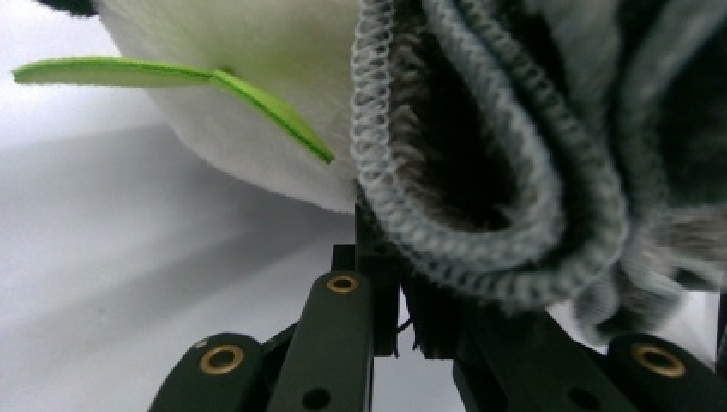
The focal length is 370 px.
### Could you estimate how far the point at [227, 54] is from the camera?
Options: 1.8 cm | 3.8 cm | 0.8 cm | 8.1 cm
8.1 cm

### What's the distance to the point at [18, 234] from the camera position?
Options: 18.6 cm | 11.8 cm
11.8 cm

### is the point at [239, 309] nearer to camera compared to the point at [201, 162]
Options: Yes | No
Yes

